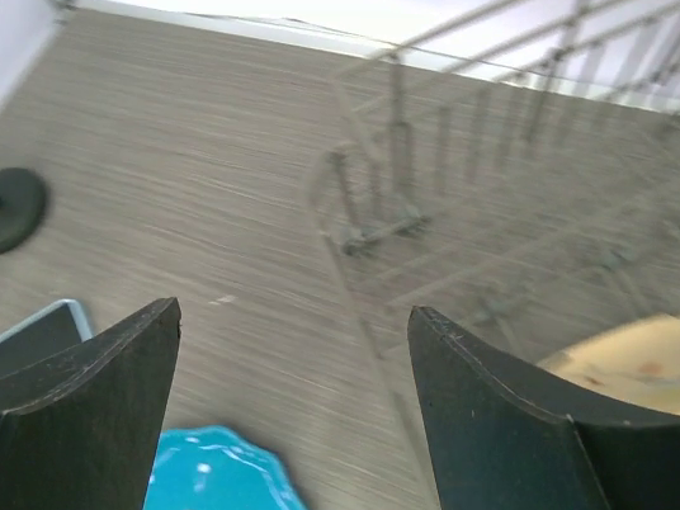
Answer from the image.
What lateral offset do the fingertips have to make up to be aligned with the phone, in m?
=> Left: 0.248 m.
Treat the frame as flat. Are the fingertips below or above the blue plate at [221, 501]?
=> Above.
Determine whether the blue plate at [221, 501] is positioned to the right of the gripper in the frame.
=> No.
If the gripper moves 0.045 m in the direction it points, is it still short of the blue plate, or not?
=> No.
